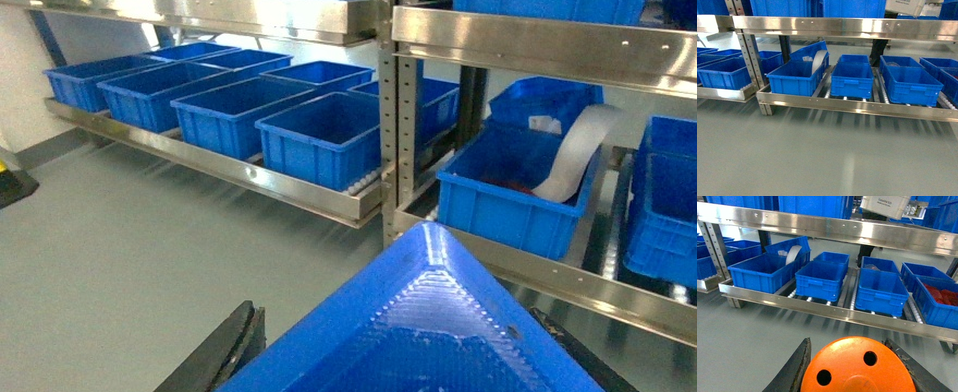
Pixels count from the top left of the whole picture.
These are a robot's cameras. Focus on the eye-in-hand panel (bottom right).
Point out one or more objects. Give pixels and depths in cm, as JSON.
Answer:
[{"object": "orange cap", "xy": [858, 367], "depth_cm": 6.6}]

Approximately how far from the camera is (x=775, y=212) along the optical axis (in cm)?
82.4

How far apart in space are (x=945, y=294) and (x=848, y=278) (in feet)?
2.706

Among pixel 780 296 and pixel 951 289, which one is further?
pixel 951 289

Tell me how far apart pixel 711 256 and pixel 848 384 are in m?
1.574

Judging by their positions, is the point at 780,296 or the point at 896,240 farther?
the point at 780,296

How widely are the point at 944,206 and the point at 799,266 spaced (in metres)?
1.258

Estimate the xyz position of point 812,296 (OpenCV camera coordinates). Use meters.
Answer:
(-0.130, -0.010, 1.238)

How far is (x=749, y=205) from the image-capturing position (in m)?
0.897

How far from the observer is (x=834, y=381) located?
0.064m

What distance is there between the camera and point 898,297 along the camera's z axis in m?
1.074

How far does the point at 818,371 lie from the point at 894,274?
4.902ft

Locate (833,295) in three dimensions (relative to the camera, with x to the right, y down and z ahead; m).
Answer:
(0.032, -0.019, 1.189)

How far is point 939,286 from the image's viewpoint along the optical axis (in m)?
1.428

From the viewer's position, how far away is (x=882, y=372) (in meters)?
0.066

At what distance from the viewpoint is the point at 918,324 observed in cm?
105.1

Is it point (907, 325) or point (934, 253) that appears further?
point (907, 325)

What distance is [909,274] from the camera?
1.571 metres
